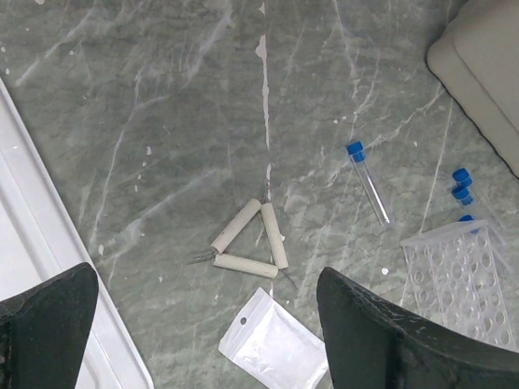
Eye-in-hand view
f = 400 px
Which direction, as seen by the camera, would carry the blue-capped tube away from the white packet @ [273, 347] rather than toward it: left or right? -> right
Would a gripper entering from the right border of the photo reach the blue-capped tube sooner than one entering from the left border? -> yes
